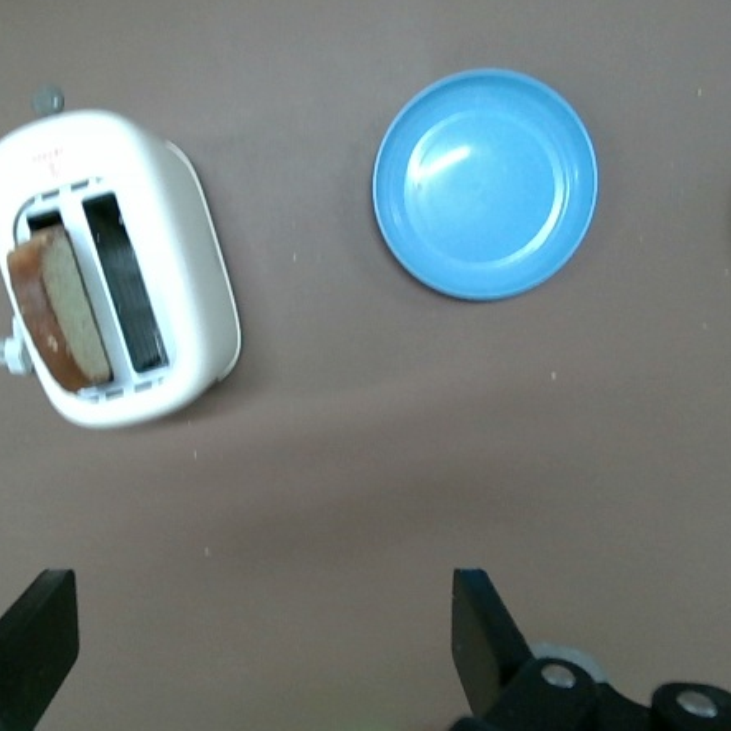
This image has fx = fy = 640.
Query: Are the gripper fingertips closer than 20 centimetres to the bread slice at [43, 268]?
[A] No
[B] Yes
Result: A
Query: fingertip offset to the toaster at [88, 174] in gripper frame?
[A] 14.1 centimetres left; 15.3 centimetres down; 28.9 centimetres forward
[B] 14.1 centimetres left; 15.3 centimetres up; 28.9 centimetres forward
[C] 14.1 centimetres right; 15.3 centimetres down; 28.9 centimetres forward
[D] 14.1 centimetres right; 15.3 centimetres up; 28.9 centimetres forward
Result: B
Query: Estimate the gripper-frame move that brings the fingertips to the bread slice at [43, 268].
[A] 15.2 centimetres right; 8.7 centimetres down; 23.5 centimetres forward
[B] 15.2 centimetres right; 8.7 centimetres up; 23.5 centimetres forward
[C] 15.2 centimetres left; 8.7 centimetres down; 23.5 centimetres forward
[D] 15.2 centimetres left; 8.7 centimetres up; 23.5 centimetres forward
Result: D
